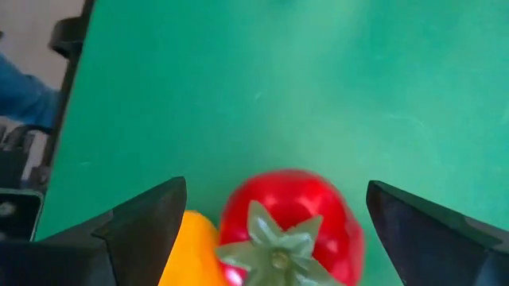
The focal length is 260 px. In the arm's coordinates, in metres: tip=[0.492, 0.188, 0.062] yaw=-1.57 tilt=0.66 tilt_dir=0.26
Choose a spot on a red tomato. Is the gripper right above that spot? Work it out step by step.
Red tomato: pixel (297, 195)
Going straight down, the gripper lands at: (279, 189)
Gap right in the picture ≈ 0.008 m
Gap up in the picture ≈ -0.003 m
Picture right, in the arm's axes = (cos(yaw), sin(yaw)) = (cos(-1.57), sin(-1.57)) = (0.001, -1.000)
Picture up, in the arm's axes = (-sin(yaw), cos(yaw)) = (1.000, 0.001)
Move = gap right × picture right + gap up × picture up = 0.008 × (0.001, -1.000) + (-0.003) × (1.000, 0.001) = (-0.003, -0.008) m
Target = tip + move = (0.492, 0.188) + (-0.003, -0.008) = (0.489, 0.180) m
Distance to move = √((-0.003)² + (-0.008)²) = 0.009 m
Lined up (within 0.02 m)? 0.009 < 0.02, so yes
